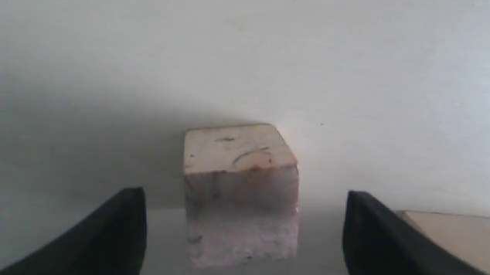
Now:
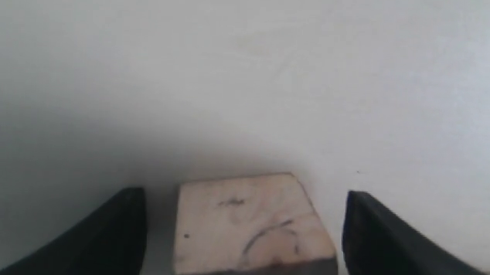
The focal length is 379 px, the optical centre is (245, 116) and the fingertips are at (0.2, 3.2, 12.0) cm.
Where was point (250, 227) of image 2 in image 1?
[238, 151]
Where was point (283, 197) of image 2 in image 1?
[263, 136]
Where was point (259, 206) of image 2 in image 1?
[245, 141]
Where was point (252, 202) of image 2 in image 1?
[240, 139]
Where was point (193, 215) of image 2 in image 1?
[196, 146]
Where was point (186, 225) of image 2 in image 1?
[191, 151]
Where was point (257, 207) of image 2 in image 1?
[244, 141]
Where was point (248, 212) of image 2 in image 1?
[237, 144]
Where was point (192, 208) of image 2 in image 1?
[195, 143]
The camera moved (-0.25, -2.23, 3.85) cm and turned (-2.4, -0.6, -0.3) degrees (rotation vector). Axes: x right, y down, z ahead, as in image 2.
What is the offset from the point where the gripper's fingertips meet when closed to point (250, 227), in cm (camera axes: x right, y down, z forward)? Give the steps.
Match in image 1: (238, 151)
Lens distortion: small
With the camera's turn undone = (238, 151) rotated by (2.4, 0.6, 0.3) degrees = (242, 135)
Shift in y = 135 - 227 = -92 px
Pixels from centre = 135 - 116 = 19 px
Depth = (focal length × move down - pixels from centre × move ahead) / shift = (379 × (-2.23) - 19 × 3.85) / (-92) = (-845.17 - 73.15) / (-92) = -918.32 / (-92) = 10.0 cm
Right of the camera = (x - centre x) × depth / focal length = (250 - 245) × 10.0 / 379 = 0.1 cm
Down from the camera = (y - centre y) × depth / focal length = (227 - 116) × 10.0 / 379 = 2.9 cm
Offset = (right, down, depth) - fingertips = (0.1, 2.9, 10.0) - (0.2, 3.2, 12.0) = (-0.1, -0.3, -2.0) cm
Between the fingers? yes
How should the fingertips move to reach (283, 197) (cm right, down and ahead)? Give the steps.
Match in image 1: (263, 136)
Lens distortion: small
With the camera's turn undone = (263, 136) rotated by (2.4, 0.6, 0.3) degrees = (267, 120)
Shift in y = 120 - 197 = -77 px
Pixels from centre = 120 - 116 = 4 px
Depth = (focal length × move down - pixels from centre × move ahead) / shift = (379 × (-2.23) - 4 × 3.85) / (-77) = (-845.17 - 15.4) / (-77) = -860.57 / (-77) = 11.2 cm
Right of the camera = (x - centre x) × depth / focal length = (283 - 245) × 11.2 / 379 = 1.1 cm
Down from the camera = (y - centre y) × depth / focal length = (197 - 116) × 11.2 / 379 = 2.4 cm
Offset = (right, down, depth) - fingertips = (1.1, 2.4, 11.2) - (0.2, 3.2, 12.0) = (0.9, -0.8, -0.8) cm
Between the fingers? maybe
